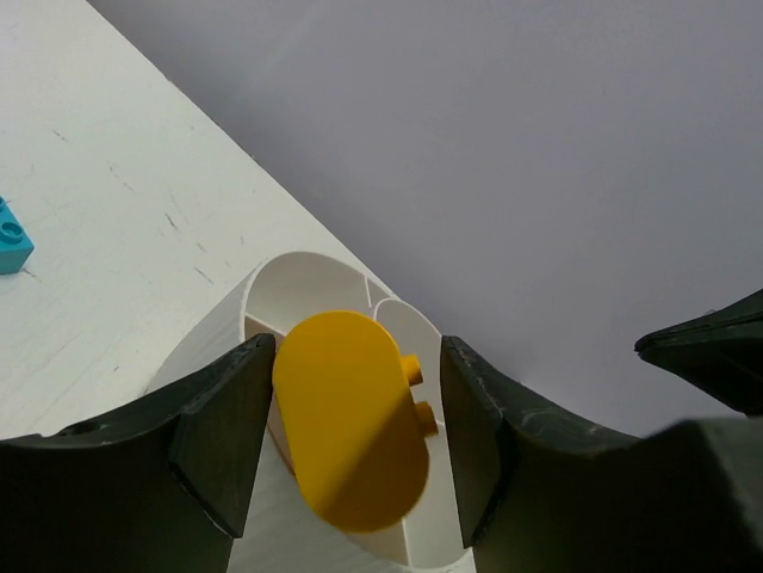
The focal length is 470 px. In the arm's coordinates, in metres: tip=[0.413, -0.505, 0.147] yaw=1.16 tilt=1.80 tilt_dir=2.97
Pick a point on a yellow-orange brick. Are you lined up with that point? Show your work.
Yellow-orange brick: pixel (352, 418)
Going straight down, the gripper lands at: (153, 508)
Offset right in the image ≈ 0.007 m
Offset up in the image ≈ -0.022 m, ignoring height (the point only appears above the landing spot because of the viewpoint)
Image right, in the arm's axes = (cos(yaw), sin(yaw)) = (cos(1.16), sin(1.16)) = (0.399, 0.917)
Image up, in the arm's axes = (-sin(yaw), cos(yaw)) = (-0.917, 0.399)
Move = offset right × image right + offset up × image up = 0.007 × (0.399, 0.917) + (-0.022) × (-0.917, 0.399) = (0.023, -0.002) m
Target = tip + move = (0.413, -0.505) + (0.023, -0.002) = (0.436, -0.507) m
Distance to move = √(0.023² + (-0.002)²) = 0.023 m
Lined up (within 0.02 m)? 0.023 ≥ 0.02, so no
